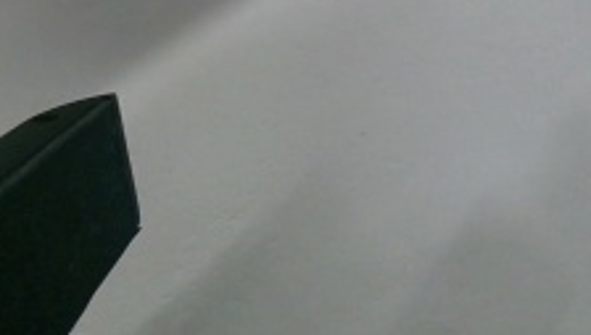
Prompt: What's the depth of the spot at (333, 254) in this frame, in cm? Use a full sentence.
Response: The distance from the camera to the spot at (333, 254) is 12.4cm.

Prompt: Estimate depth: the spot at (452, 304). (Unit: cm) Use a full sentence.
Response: The spot at (452, 304) appears at a camera distance of 11.5cm.

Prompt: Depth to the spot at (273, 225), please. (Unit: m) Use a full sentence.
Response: Looking through the camera, the spot at (273, 225) is about 0.129m away.

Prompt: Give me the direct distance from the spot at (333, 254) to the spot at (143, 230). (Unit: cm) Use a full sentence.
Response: Measured point to point, the spot at (333, 254) and the spot at (143, 230) are 4.3cm apart.

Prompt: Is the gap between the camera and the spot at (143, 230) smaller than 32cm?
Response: Yes.

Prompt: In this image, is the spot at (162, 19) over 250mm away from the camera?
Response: No.

